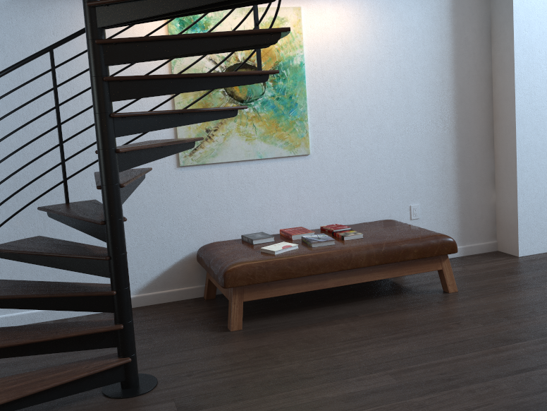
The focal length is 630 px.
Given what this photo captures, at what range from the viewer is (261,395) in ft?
10.6

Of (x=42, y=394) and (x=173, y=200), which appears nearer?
(x=42, y=394)

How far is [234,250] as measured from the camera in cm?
460

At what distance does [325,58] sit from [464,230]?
205 cm

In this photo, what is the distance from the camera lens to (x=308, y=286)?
4387 mm

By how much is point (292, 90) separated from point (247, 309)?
5.87 ft

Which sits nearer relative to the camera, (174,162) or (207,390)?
(207,390)

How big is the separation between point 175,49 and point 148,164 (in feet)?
5.75

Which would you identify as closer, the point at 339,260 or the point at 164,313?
the point at 339,260

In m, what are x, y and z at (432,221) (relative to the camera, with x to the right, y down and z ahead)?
(1.43, 0.14, 5.65)

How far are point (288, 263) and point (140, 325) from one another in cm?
115

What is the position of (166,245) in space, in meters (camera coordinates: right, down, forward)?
(-0.84, 0.31, 4.92)

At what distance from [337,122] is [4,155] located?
8.58 feet

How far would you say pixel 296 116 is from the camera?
16.8 feet

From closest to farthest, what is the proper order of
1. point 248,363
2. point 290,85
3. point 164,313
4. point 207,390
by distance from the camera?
point 207,390 < point 248,363 < point 164,313 < point 290,85

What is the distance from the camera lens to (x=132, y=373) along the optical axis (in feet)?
11.2

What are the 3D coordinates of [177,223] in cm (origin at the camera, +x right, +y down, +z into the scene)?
(-75, 14, 492)

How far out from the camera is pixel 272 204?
5152mm

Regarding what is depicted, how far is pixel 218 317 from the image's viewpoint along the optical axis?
4518 mm

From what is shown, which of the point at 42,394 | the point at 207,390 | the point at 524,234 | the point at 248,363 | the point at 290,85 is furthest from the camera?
the point at 524,234

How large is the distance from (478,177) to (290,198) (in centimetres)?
184

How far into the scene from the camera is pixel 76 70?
4550 millimetres

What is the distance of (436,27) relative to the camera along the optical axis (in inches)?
214
